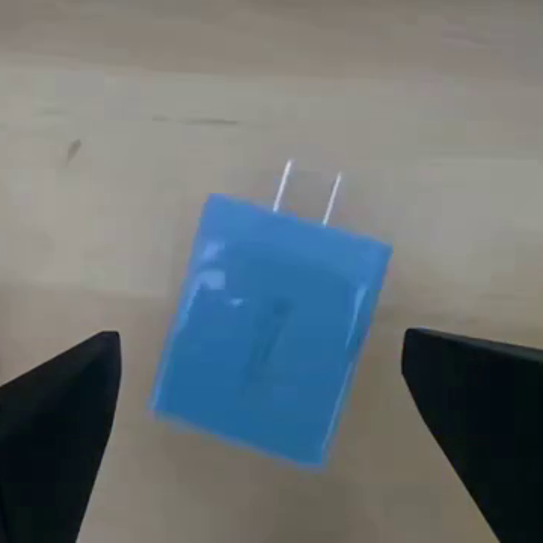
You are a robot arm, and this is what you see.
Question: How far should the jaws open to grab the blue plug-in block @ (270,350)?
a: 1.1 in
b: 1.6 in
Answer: b

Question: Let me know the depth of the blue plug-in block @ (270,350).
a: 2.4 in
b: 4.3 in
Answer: b

